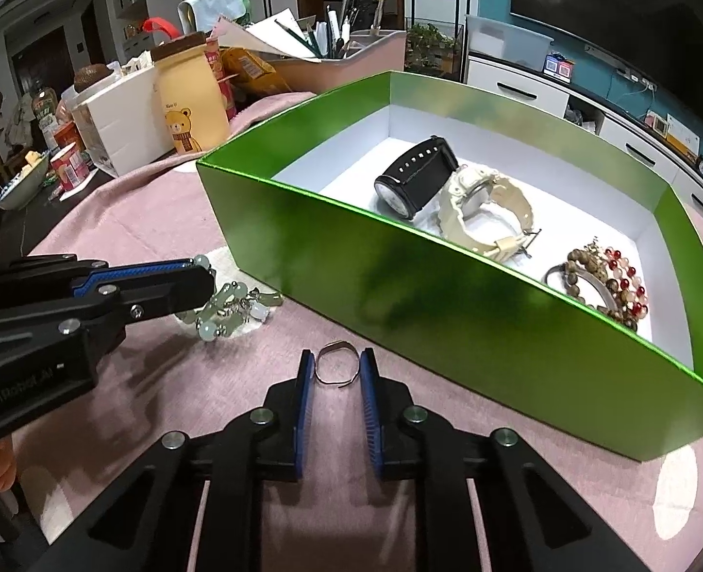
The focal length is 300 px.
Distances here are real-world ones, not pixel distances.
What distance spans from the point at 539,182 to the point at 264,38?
340 mm

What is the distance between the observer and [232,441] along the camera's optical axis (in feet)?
0.217

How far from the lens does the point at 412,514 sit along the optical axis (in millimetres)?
92

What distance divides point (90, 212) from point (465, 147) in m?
0.370

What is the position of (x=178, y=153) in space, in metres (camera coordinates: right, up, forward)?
(-0.199, 0.154, 0.281)

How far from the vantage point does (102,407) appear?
0.112 m

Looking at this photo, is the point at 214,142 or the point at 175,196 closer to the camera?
the point at 175,196

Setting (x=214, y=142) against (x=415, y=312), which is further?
(x=214, y=142)

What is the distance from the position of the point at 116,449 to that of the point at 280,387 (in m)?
0.108

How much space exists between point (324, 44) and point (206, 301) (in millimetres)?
407

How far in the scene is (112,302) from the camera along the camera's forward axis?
7.3cm

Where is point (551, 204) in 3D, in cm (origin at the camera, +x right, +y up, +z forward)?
(17.2, 6.8, 20.7)

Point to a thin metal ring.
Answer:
(335, 364)

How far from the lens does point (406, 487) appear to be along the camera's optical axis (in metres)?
0.099

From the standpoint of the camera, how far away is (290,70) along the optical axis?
32.2 centimetres

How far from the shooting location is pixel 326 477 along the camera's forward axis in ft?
0.337

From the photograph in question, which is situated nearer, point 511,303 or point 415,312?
point 511,303

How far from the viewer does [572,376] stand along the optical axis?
79 mm
